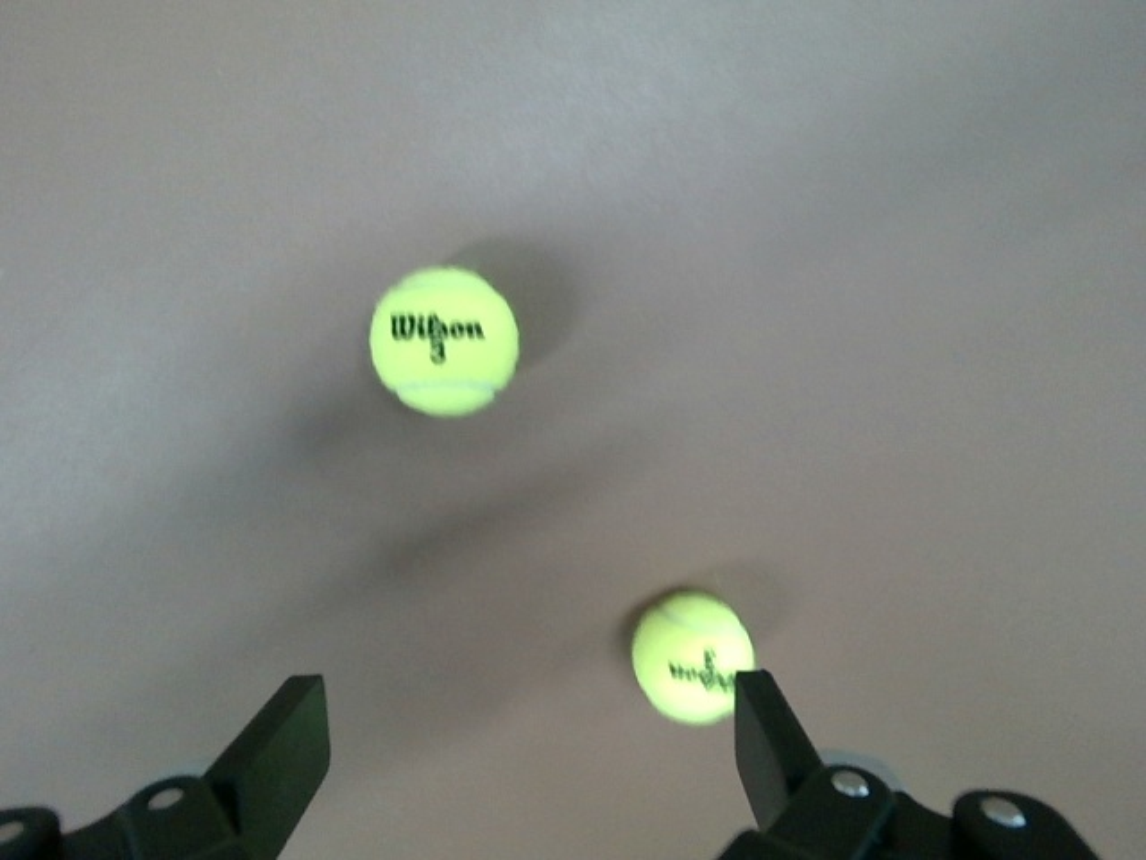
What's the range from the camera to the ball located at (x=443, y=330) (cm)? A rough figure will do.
30
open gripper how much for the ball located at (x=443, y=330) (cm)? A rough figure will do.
7
